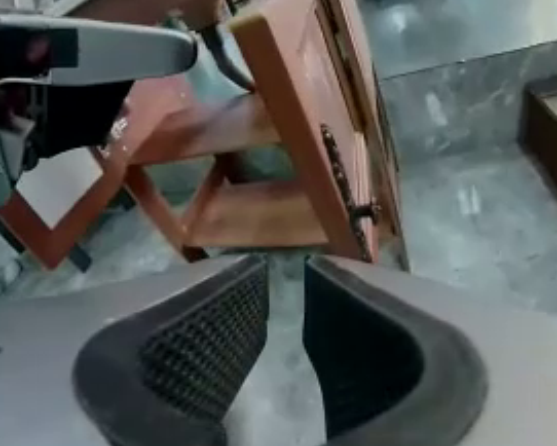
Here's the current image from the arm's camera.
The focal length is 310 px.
1. Is the camera more than 20 inches away from the point at [223, 192]? (yes/no)
yes
2. Quick one: depth of the point at [173, 188]?
51.1 inches
3. What is the direct line distance between the point at [512, 83] and the point at [292, 206]?
27.0 inches
4. Checking: how far is the point at [527, 5] from my camera right now?
27.4 inches
5. Compute the norm of the vector from the point at [223, 192] to the point at [169, 157].
15.0 inches
6. Who is nearer to the camera, the point at [292, 206] or the point at [169, 157]?
the point at [169, 157]
